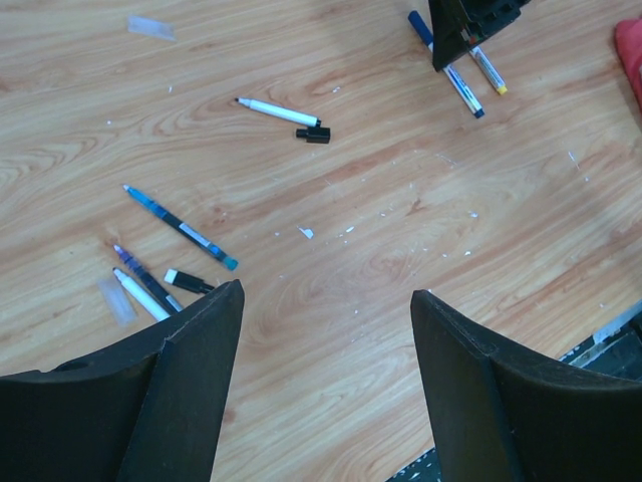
1. Scanning the photo from top to bottom, do you reach the black cap @ (313, 135) before the teal pen @ (158, 211)?
yes
2. If someone wants to set a spoon beside the teal pen @ (158, 211) on the side opposite the gripper, which side, left or right, in the camera's view should they use?
left
